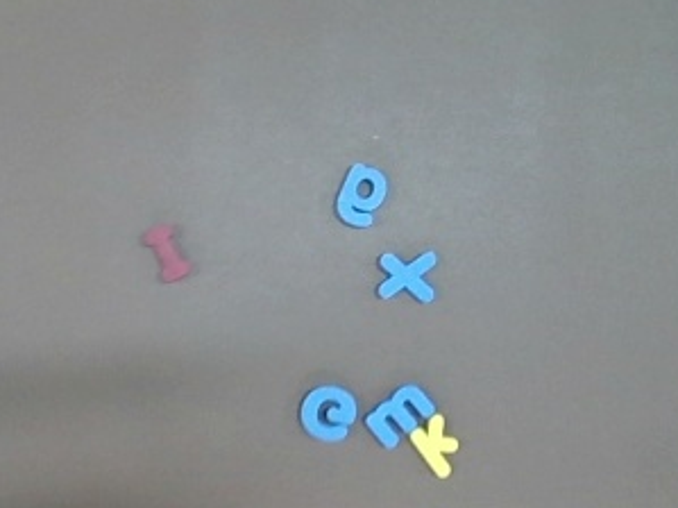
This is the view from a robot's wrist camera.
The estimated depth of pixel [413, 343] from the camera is 520 millimetres.
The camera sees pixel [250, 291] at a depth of 509 millimetres.
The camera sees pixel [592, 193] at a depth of 534 millimetres.
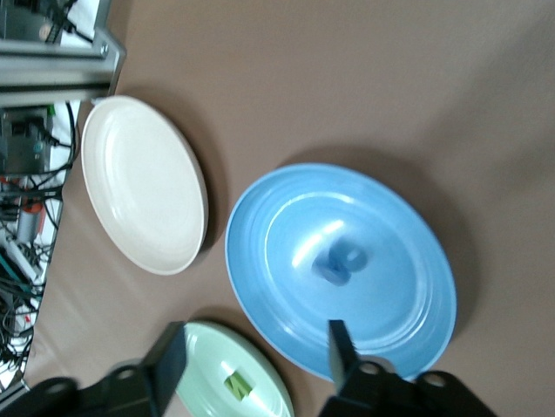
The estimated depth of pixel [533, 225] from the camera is 203 millimetres.
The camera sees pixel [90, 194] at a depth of 416 millimetres.
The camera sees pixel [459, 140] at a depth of 209 millimetres.
